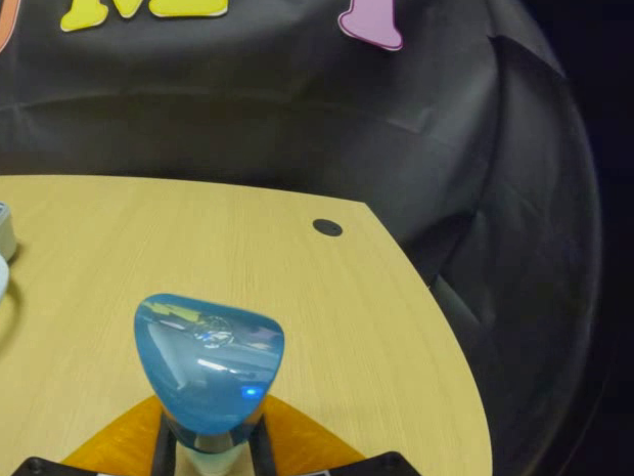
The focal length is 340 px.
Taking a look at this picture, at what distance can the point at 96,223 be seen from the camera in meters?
0.408

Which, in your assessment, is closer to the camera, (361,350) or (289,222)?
(361,350)

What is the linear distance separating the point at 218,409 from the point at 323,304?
336mm

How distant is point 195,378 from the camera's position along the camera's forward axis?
0.215ft

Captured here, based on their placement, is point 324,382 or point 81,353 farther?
point 324,382

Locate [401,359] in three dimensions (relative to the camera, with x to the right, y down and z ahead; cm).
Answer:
(10.9, 15.6, 34.5)

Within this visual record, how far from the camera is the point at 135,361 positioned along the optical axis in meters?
0.239

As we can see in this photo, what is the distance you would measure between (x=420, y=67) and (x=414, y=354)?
66.2 cm

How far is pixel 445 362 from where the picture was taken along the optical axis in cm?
35.7

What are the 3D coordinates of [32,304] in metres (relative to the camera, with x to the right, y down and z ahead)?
(-0.304, 0.086, 0.240)

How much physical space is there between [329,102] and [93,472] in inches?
26.96

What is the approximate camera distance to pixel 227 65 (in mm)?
502

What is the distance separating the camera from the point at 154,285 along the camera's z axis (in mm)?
335

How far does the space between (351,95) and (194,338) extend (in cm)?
65.8

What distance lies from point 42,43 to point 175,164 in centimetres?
47.1

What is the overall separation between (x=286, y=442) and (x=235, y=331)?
0.186ft

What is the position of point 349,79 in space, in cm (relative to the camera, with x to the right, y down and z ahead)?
(9.2, -36.2, 58.7)

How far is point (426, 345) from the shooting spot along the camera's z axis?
0.378 m

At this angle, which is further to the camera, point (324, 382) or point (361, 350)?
point (361, 350)

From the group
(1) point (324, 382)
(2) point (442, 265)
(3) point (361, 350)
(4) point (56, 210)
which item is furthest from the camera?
(2) point (442, 265)

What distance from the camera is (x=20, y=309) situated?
226 millimetres

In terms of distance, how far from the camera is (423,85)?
0.649 m

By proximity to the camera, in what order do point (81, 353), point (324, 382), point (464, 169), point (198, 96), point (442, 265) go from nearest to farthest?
point (81, 353), point (324, 382), point (198, 96), point (464, 169), point (442, 265)
